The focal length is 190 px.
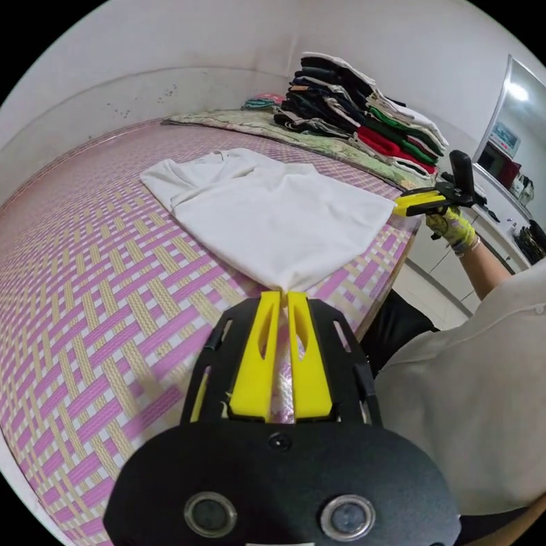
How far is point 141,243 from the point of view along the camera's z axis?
24.3 centimetres

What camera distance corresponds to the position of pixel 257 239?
0.793 ft

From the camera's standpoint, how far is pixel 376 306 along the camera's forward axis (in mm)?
208

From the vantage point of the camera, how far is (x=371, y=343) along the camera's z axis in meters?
0.410

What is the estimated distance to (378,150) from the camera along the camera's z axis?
1.854 ft

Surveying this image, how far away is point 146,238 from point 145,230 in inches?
0.85

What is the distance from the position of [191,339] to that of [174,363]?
0.027 m

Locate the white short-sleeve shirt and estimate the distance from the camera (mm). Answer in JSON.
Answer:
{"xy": [267, 210], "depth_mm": 292}

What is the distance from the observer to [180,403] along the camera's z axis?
0.125 meters

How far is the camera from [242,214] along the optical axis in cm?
27.8

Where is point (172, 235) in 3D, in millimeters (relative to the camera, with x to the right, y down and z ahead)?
(-145, -56, 258)

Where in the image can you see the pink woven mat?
[96,286]

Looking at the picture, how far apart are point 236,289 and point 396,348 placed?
39.2 cm

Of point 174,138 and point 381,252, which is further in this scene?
point 174,138

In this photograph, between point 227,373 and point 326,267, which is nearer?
point 227,373

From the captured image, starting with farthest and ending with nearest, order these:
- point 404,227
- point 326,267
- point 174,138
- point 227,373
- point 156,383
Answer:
point 174,138
point 404,227
point 326,267
point 156,383
point 227,373

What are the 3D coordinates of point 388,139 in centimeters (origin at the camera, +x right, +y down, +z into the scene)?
(40.0, -49.8, 52.8)

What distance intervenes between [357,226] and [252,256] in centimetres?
18.3

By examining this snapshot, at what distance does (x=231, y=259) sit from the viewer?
21.6cm
